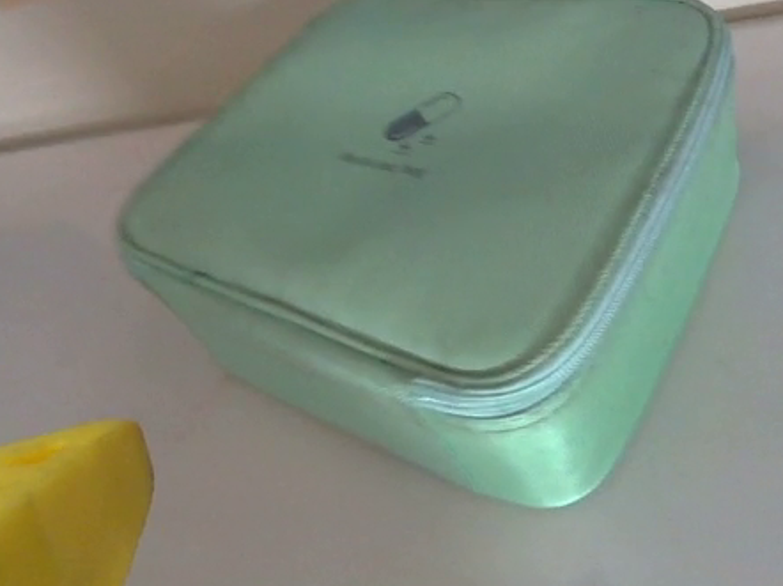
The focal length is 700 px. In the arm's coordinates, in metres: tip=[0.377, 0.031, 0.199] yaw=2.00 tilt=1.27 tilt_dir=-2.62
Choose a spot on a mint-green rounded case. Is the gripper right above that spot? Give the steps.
Mint-green rounded case: at (440, 234)
Spot straight below the gripper: below the picture
Gap right in the picture ≈ -0.044 m
Gap up in the picture ≈ 0.142 m
Picture right, in the arm's axes = (cos(yaw), sin(yaw)) = (cos(2.00), sin(2.00)) = (-0.416, 0.909)
Picture up, in the arm's axes = (-sin(yaw), cos(yaw)) = (-0.909, -0.416)
Move = gap right × picture right + gap up × picture up = -0.044 × (-0.416, 0.909) + 0.142 × (-0.909, -0.416) = (-0.111, -0.099) m
Goal = tip + move = (0.377, 0.031) + (-0.111, -0.099) = (0.266, -0.068) m
Length of the move = √((-0.111)² + (-0.099)²) = 0.149 m
Lined up (within 0.02 m)? 0.149 ≥ 0.02, so no
